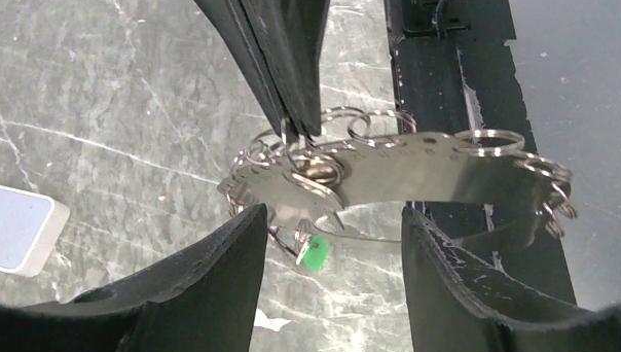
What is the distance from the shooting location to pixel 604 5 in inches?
16.53

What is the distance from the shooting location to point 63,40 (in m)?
0.531

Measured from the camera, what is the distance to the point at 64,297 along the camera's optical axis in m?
0.403

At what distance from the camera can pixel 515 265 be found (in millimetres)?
340

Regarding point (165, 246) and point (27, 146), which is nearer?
point (165, 246)

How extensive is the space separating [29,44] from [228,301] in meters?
0.559

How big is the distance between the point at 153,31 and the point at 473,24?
1.153 feet

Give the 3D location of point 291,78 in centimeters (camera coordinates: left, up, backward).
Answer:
(0.6, 3.0, -13.8)

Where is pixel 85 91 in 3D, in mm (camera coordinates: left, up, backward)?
(239, 91, -494)

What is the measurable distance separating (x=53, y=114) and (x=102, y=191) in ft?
0.387

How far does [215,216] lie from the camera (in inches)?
16.08

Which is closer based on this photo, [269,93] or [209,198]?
[269,93]

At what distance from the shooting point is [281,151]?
0.499ft

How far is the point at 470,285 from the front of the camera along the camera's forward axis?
8.1 centimetres

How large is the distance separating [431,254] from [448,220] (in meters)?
0.284

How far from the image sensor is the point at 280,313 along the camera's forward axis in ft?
1.195

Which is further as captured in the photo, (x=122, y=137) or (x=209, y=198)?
(x=122, y=137)
